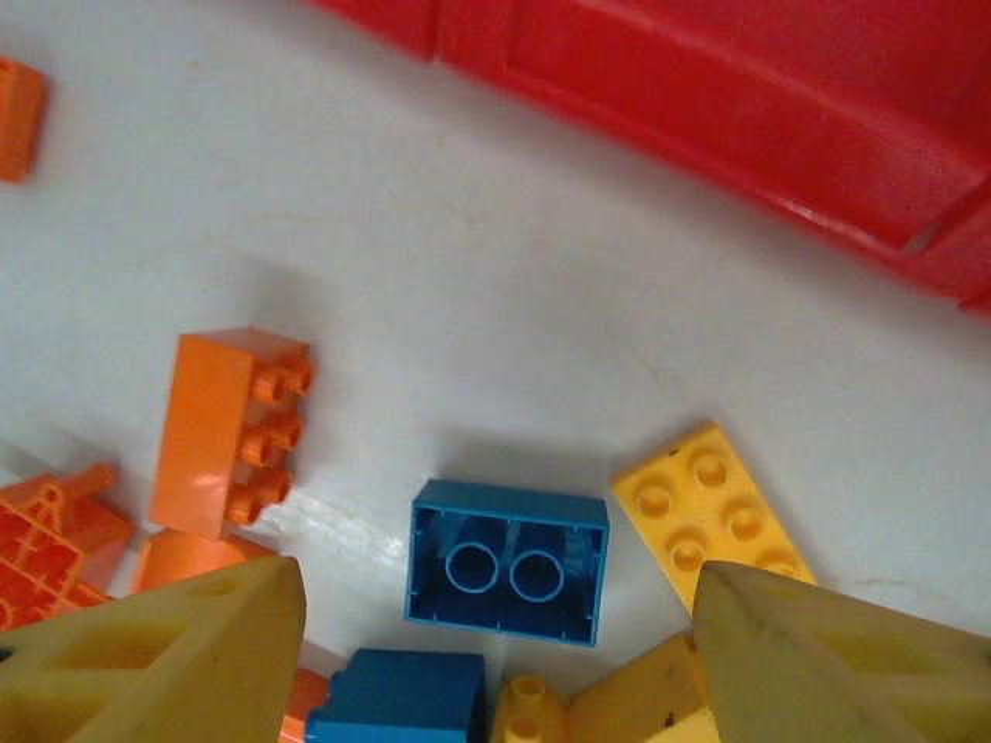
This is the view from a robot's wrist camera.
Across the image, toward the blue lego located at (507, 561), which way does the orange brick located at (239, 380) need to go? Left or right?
right
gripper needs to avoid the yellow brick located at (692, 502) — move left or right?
left
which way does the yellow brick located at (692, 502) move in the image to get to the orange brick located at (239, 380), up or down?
up
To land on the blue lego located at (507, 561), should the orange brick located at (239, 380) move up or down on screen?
down
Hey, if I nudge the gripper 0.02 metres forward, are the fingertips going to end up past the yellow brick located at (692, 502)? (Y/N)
N
